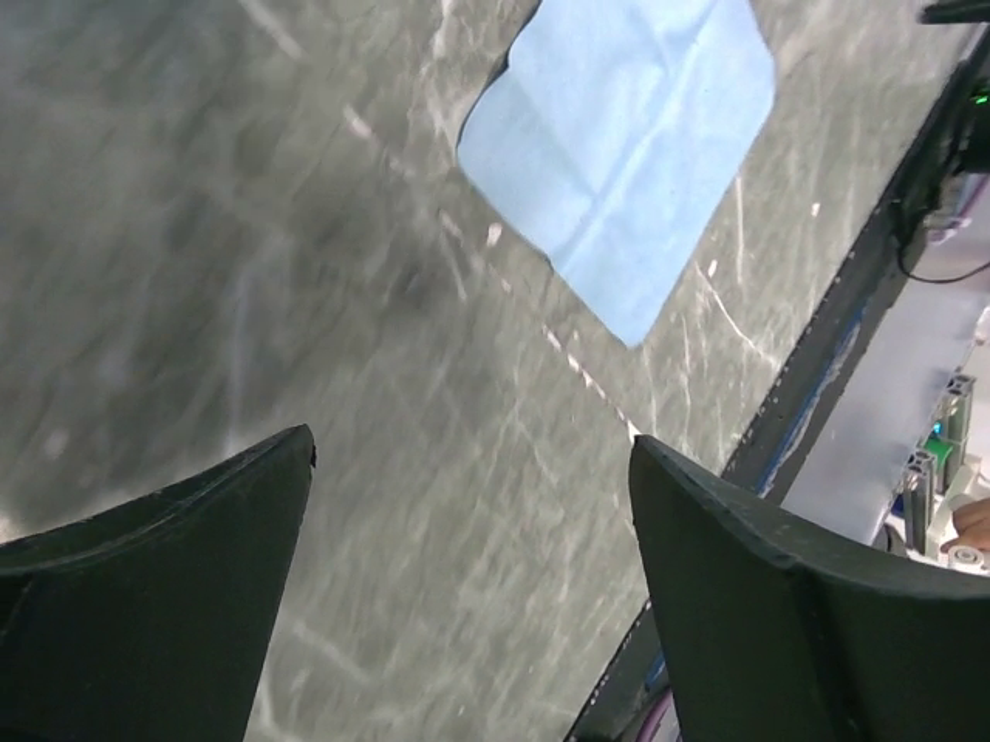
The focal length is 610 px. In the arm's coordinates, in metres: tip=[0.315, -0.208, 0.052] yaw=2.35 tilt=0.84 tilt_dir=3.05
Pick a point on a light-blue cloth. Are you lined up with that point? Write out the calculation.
Light-blue cloth: pixel (607, 146)
Spot straight below the gripper: (375, 390)
Gap right in the picture ≈ 0.096 m
Gap up in the picture ≈ 0.068 m
Picture right, in the arm's axes = (cos(yaw), sin(yaw)) = (cos(2.35), sin(2.35)) = (-0.703, 0.711)
Picture up, in the arm's axes = (-sin(yaw), cos(yaw)) = (-0.711, -0.703)
Move = gap right · picture right + gap up · picture up = 0.096 · (-0.703, 0.711) + 0.068 · (-0.711, -0.703) = (-0.116, 0.020) m
New position = tip + move = (0.315, -0.208) + (-0.116, 0.020) = (0.199, -0.188) m
Length of the move = √((-0.116)² + 0.020²) = 0.118 m
Lined up (within 0.02 m)? 0.118 ≥ 0.02, so no
